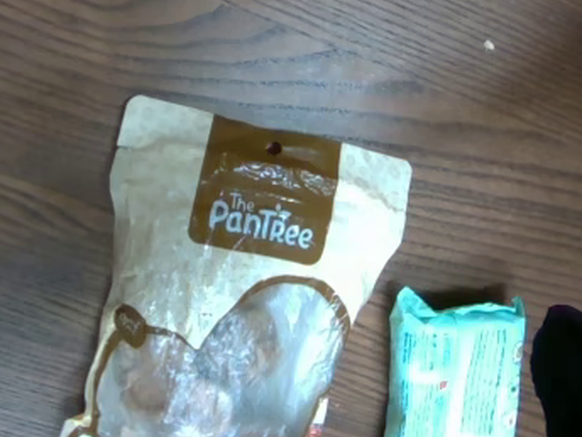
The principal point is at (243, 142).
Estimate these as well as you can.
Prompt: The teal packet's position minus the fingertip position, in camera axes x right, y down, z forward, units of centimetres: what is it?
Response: [11.3, 7.4, 19.3]

